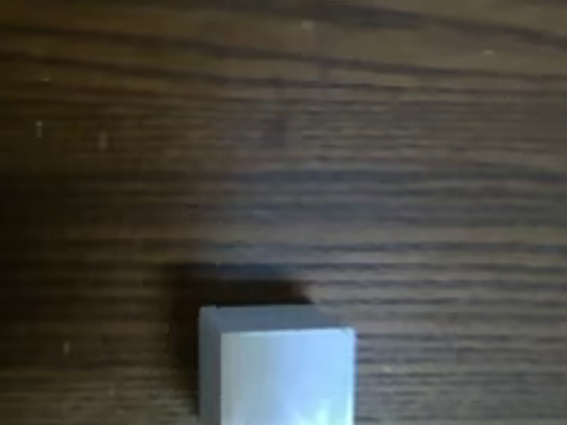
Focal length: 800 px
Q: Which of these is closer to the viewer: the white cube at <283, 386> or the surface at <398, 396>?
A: white cube at <283, 386>
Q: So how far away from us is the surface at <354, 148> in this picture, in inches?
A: 7.0
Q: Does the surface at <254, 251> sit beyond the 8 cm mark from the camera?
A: Yes
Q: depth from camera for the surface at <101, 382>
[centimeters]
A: 16.5
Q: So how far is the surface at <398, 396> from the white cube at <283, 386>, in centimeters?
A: 4.1
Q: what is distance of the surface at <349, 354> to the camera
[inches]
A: 6.2
